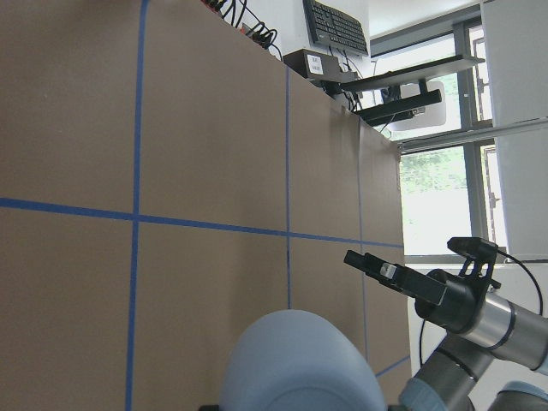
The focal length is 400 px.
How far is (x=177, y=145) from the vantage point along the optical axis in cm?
62.6

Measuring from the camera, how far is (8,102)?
17.81 inches

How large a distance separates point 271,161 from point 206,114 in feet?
0.595

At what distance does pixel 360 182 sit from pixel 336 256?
248 millimetres

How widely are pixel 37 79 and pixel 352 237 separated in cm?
75.7

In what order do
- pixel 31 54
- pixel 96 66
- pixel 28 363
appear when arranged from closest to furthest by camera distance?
1. pixel 28 363
2. pixel 31 54
3. pixel 96 66

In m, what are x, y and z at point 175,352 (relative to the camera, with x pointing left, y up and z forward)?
(0.142, -0.209, 0.572)

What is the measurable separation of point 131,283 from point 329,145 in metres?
0.615

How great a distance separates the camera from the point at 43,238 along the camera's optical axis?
461 mm

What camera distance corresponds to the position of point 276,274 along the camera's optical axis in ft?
2.548

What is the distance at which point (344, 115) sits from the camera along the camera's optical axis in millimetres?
1053

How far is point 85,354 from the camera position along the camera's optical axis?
1.570ft

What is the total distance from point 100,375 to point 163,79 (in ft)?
1.417

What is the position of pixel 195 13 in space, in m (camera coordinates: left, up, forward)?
(0.133, 0.330, 0.675)

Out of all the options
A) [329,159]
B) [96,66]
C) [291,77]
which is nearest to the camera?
[96,66]

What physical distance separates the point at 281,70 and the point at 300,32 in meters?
0.371

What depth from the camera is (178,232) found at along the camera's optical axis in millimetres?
602

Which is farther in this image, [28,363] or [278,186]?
[278,186]

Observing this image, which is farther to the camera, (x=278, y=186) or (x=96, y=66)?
(x=278, y=186)

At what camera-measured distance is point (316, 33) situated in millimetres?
1241

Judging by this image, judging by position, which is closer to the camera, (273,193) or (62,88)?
(62,88)

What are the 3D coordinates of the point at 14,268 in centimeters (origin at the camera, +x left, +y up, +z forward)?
(28.7, -6.8, 43.8)

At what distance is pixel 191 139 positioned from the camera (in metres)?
0.644
